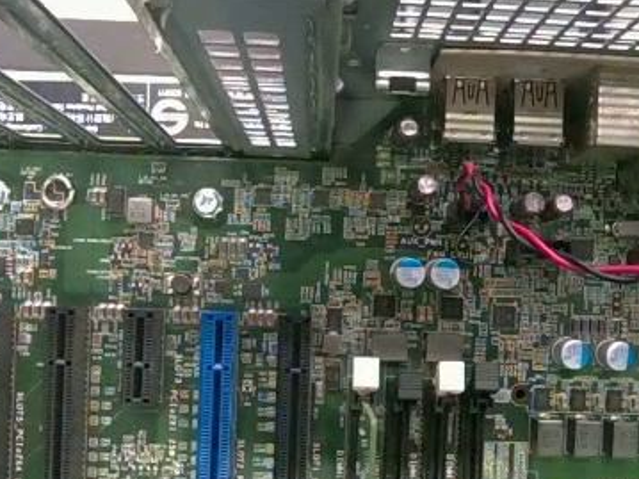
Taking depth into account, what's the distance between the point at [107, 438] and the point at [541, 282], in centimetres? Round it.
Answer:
13
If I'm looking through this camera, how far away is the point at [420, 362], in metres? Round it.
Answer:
0.19
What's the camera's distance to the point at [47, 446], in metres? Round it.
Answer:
0.19
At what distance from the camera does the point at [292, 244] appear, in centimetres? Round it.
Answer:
20
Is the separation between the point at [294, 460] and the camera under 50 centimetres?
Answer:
yes
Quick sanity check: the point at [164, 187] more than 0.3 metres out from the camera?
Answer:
no
